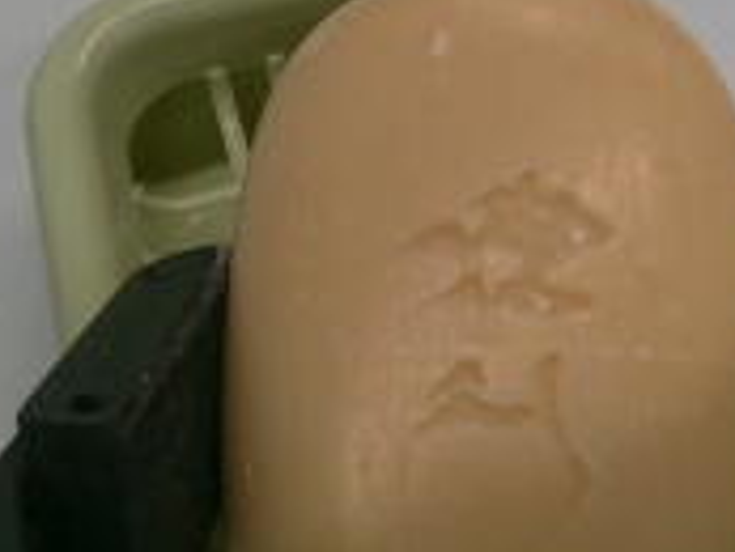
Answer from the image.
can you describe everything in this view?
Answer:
a peach-coloured bar with a rounded end and worn markings pressed into it fills most of the view. behind it is a pale green dish with slats across an opening, sitting on a plain greyish surface. a dark gripper finger comes in from the lower left.
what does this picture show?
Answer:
a close-up of a peach soap bar with stamped markings, next to a dark gripper finger and in front of a pale green soap dish.
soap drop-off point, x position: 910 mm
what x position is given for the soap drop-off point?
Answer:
910 mm
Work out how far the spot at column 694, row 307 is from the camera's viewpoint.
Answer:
Estimated at 8 centimeters.
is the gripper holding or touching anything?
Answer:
the dark finger looks to be up against the side of the peach-coloured bar.
